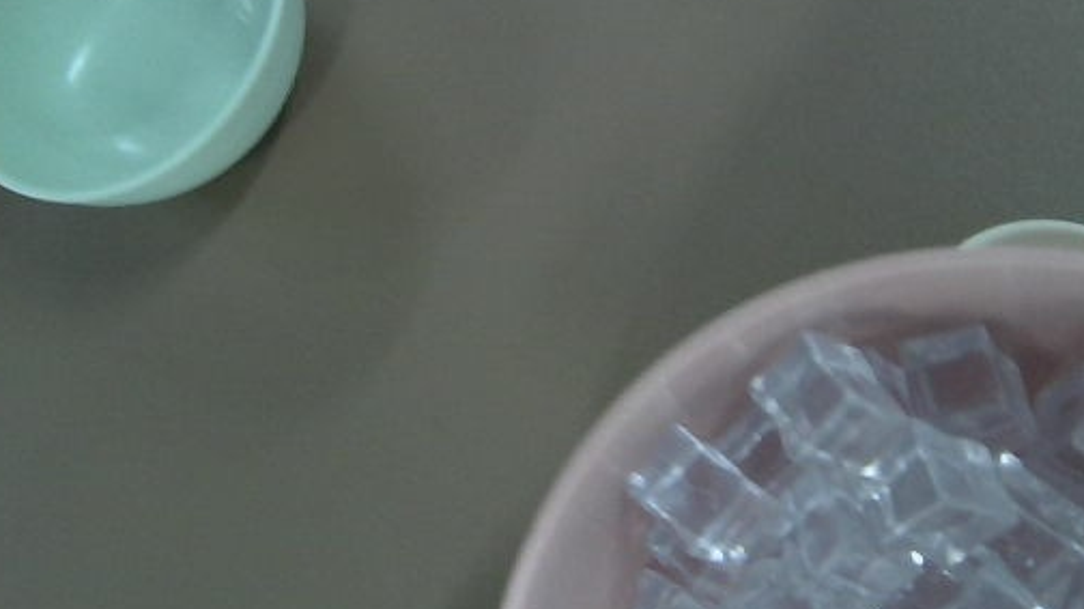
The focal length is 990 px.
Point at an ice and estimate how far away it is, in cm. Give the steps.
Position in the image: (966, 390)
Edge pixels: (954, 330), (978, 439)
Apparent size = √((978 - 954)² + (439 - 330)²) = 112 px
Physical size ≈ 2.5 cm
Distance from the camera = focal length · physical size / apparent size = 990 · 2.5 / 112 = 22.1 cm
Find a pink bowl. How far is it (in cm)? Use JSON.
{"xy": [1057, 304], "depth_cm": 19.9}
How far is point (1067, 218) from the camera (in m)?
0.282
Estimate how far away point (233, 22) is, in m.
0.376
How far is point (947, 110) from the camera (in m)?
0.301
